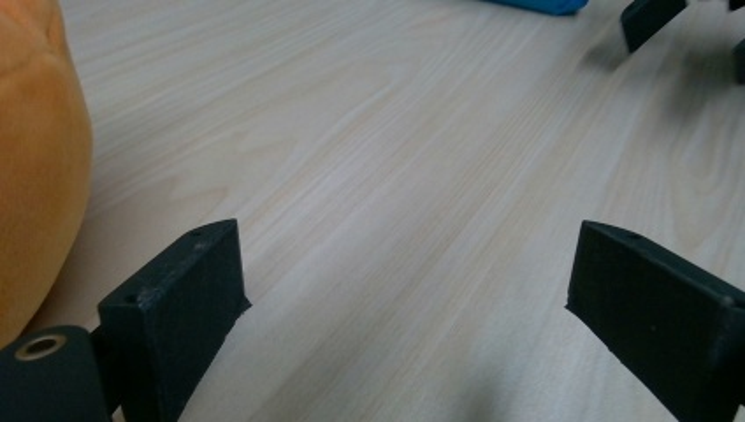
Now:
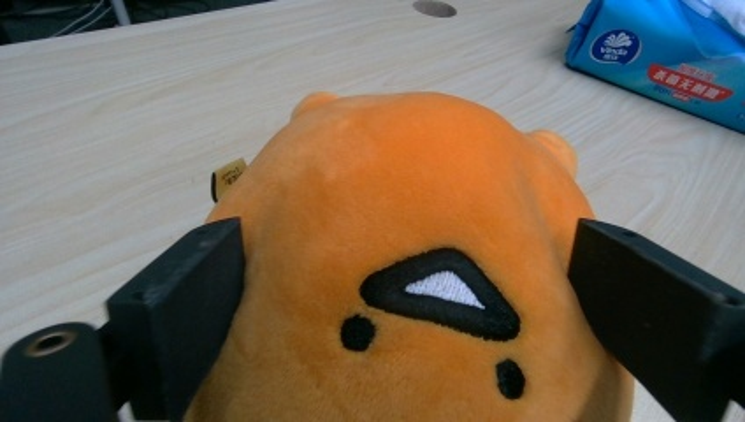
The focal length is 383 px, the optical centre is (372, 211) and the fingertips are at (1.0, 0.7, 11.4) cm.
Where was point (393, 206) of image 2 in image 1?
out of view
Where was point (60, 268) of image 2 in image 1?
out of view
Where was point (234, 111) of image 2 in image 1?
out of view
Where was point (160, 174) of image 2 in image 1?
out of view
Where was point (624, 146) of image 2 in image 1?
[376, 37]
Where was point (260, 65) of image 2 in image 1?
out of view
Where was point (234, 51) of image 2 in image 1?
out of view
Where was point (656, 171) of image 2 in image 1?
[404, 56]
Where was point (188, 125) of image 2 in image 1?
out of view
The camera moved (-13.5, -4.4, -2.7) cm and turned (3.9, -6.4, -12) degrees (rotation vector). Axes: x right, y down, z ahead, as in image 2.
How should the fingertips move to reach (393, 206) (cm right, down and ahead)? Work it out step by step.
Match in image 1: out of view, so can't triangulate
Depth by eye ~ 7.8 cm
Right of the camera = (x - centre x) * depth / focal length = (393 - 372) * 7.8 / 383 = 0.4 cm
Down from the camera = (y - centre y) * depth / focal length = (206 - 211) * 7.8 / 383 = -0.1 cm
From the fingertips = (right, down, depth) - fingertips = (0.4, -0.1, 7.8) - (1.0, 0.7, 11.4) = (-0.6, -0.8, -3.6) cm
If I closed now, would that point be between the fingertips? no
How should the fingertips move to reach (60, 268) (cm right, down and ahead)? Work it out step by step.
Match in image 1: out of view, so can't triangulate
Depth by eye ~ 17.0 cm
Right of the camera ~ -14.0 cm
Down from the camera ~ 2.5 cm
From the fingertips = (right, down, depth) - fingertips = (-14.0, 2.5, 17.0) - (1.0, 0.7, 11.4) = (-15.0, 1.8, 5.6) cm
If I closed now, would that point be between the fingertips? no
